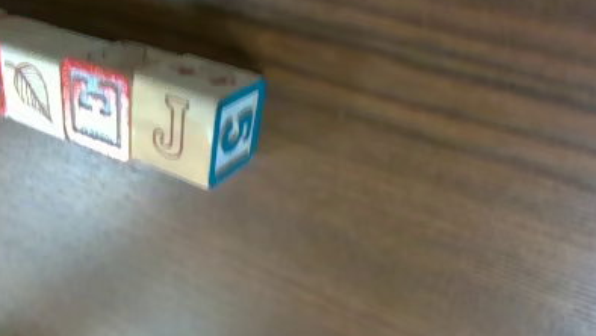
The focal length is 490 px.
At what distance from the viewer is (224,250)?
7.70 inches

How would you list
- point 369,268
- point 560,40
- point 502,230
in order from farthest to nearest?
point 369,268, point 502,230, point 560,40

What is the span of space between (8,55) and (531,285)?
184 millimetres

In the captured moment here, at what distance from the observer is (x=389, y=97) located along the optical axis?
0.147 m

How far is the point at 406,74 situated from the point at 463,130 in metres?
0.022

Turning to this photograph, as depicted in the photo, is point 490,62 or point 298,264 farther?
point 298,264

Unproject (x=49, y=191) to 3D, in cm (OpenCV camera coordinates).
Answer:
(-12.4, 1.2, 22.9)

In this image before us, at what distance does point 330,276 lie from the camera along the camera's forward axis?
0.179 meters

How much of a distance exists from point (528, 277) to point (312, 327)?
79 millimetres

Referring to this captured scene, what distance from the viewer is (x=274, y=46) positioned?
0.155 m

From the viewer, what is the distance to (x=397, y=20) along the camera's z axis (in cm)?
13.9

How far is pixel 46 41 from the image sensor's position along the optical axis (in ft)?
0.545

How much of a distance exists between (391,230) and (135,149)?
0.086 meters

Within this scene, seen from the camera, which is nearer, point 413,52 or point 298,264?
point 413,52

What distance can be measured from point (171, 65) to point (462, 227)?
0.101 metres

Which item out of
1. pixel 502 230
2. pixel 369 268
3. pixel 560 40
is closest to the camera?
pixel 560 40

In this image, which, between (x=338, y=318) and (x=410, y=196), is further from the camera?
(x=338, y=318)

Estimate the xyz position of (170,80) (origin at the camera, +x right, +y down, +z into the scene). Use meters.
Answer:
(-0.038, -0.026, 0.141)

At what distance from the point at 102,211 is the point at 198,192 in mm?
60

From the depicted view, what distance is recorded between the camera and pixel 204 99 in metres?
0.136

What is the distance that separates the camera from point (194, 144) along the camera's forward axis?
14.3 cm

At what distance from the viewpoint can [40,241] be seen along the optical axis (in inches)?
9.82

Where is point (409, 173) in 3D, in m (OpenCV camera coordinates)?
(0.032, 0.002, 0.153)
